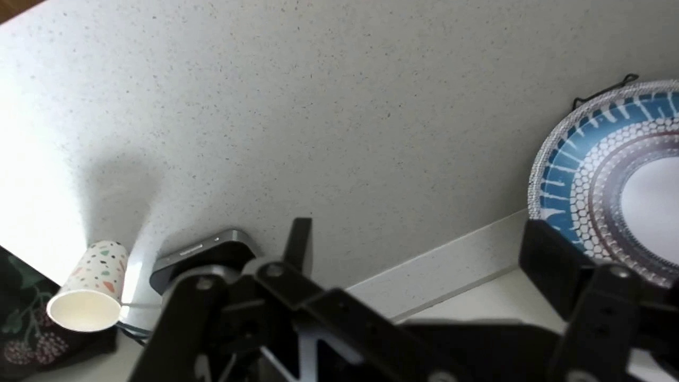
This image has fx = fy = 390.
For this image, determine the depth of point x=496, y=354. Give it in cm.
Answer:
about 8.6 centimetres
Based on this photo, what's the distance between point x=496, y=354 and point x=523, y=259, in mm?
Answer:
about 85 millimetres
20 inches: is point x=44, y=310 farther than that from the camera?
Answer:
yes
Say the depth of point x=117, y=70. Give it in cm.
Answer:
about 46.8 centimetres
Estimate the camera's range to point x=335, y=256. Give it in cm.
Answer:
about 72.5 centimetres
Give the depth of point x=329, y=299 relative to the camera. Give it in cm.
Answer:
about 9.5 centimetres
